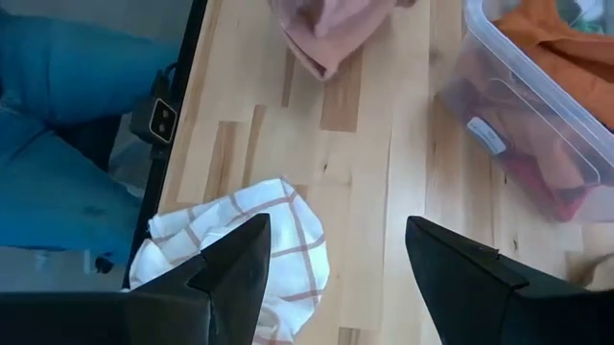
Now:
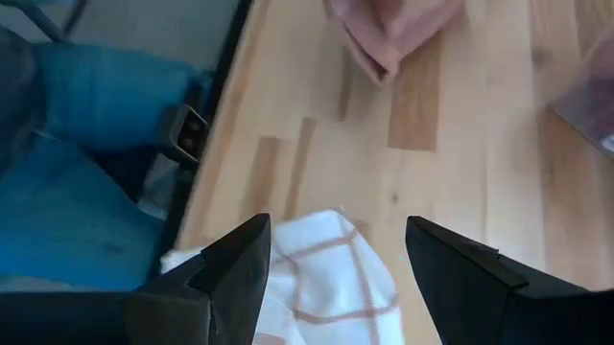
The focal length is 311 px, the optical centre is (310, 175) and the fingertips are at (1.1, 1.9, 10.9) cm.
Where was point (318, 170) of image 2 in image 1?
[267, 147]
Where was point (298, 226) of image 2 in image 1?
[252, 191]
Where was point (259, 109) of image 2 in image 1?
[218, 98]
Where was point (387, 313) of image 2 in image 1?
[316, 247]
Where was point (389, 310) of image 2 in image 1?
[318, 245]
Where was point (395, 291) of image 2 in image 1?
[322, 232]
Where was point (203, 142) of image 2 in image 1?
[174, 127]
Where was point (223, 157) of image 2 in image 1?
[190, 138]
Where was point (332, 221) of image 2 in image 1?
[277, 186]
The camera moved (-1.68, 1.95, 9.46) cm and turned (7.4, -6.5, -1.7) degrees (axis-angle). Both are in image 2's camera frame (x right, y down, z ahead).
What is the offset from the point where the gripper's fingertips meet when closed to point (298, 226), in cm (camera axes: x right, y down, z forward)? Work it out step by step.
In image 1: (252, 191)
Lens distortion: small
Corrected for the turn = (252, 191) rotated by (-7.4, 6.5, 1.7) degrees = (286, 230)
Shift in x = 286 − 298 = -12 px
Pixels from centre = 286 − 310 = -24 px
Depth = (focal length × move right − pixels from centre × move ahead) / shift = (311 × (-1.68) − (-24) × 9.46) / (-12) = (-522.48 − (-227.04)) / (-12) = -295.44 / (-12) = 24.6 cm
Right of the camera = (x − centre x) × depth / focal length = (298 − 310) × 24.6 / 311 = -0.9 cm
Down from the camera = (y − centre y) × depth / focal length = (226 − 175) × 24.6 / 311 = 4.0 cm
Offset = (right, down, depth) − fingertips = (-0.9, 4.0, 24.6) − (1.1, 1.9, 10.9) = (-2.0, 2.1, 13.7) cm
Between the fingers? no
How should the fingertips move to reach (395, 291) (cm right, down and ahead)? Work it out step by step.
In image 1: (322, 232)
Lens distortion: small
Corrected for the turn = (322, 232) rotated by (-7.4, 6.5, 1.7) degrees = (356, 277)
Shift in x = 356 − 395 = -39 px
Pixels from centre = 356 − 310 = 46 px
Depth = (focal length × move right − pixels from centre × move ahead) / shift = (311 × (-1.68) − 46 × 9.46) / (-39) = (-522.48 − 435.16) / (-39) = -957.64 / (-39) = 24.6 cm
Right of the camera = (x − centre x) × depth / focal length = (395 − 310) × 24.6 / 311 = 6.7 cm
Down from the camera = (y − centre y) × depth / focal length = (291 − 175) × 24.6 / 311 = 9.2 cm
Offset = (right, down, depth) − fingertips = (6.7, 9.2, 24.6) − (1.1, 1.9, 10.9) = (5.6, 7.3, 13.7) cm
Between the fingers? no
